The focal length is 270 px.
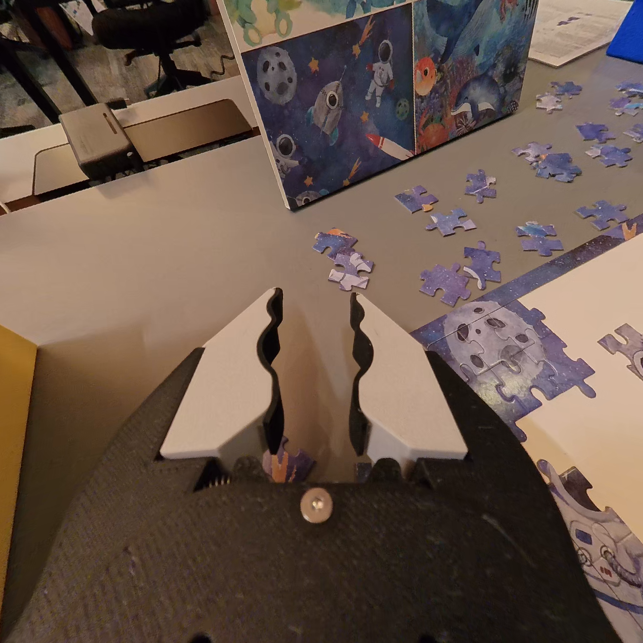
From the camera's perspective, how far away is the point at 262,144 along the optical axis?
12.59 inches

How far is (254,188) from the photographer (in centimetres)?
28.0

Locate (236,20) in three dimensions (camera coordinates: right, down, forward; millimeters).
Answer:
(-55, -195, 175)

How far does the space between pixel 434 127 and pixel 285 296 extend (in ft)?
0.79

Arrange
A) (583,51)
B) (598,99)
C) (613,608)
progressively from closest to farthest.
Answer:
(613,608), (598,99), (583,51)

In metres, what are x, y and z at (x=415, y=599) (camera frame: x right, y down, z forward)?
(0.014, 0.041, 0.040)

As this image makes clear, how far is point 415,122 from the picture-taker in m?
0.27

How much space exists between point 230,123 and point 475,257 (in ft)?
1.12

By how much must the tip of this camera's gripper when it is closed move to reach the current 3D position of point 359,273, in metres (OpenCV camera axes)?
(0.031, -0.025, 0.067)

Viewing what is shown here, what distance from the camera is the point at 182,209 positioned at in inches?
10.64

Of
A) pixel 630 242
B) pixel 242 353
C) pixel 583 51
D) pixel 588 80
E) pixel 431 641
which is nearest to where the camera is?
pixel 431 641

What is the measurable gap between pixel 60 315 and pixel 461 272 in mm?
321

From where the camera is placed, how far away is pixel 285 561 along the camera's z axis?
0.04 m

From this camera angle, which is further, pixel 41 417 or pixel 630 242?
pixel 630 242

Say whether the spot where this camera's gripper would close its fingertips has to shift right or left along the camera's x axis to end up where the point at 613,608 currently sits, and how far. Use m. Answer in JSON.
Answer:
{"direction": "right", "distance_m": 0.130}

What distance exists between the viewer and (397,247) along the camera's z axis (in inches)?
9.07

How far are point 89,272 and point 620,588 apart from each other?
393 millimetres

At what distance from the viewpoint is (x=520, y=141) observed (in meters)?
0.29

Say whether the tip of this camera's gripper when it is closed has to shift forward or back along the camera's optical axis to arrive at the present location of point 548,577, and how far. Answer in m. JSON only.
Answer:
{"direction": "back", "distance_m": 0.108}

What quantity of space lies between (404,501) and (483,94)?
0.39 metres

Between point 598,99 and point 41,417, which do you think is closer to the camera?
point 41,417

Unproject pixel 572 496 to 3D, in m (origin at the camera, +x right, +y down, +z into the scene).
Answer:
(0.130, 0.091, 0.140)

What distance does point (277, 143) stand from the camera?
220 millimetres

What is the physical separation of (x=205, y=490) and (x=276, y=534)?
0.054 ft

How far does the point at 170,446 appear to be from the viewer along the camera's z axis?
2.52 inches

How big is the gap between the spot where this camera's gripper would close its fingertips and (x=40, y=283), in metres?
0.26

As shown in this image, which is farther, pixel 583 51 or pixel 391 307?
pixel 583 51
